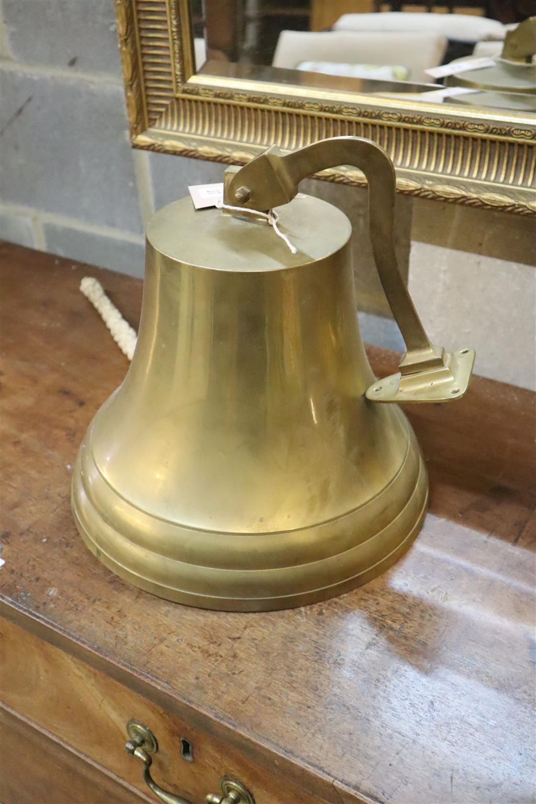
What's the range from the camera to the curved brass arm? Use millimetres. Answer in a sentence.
The estimated depth of the curved brass arm from the camera is 853 mm.
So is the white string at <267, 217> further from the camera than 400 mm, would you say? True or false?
true
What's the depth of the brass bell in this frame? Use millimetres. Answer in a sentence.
Measured from the camera, the brass bell is 887 mm away.
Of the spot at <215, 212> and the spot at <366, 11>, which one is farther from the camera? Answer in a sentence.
From the camera's viewpoint, the farther of the spot at <366, 11> and the spot at <215, 212> is the spot at <366, 11>.
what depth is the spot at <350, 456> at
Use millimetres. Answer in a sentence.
The depth of the spot at <350, 456> is 920 mm.
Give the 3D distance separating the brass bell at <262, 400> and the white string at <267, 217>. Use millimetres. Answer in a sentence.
A straight line from the brass bell at <262, 400> to the white string at <267, 217> would be 141 mm long.
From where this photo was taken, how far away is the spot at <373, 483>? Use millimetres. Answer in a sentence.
The spot at <373, 483> sits 929 mm from the camera.
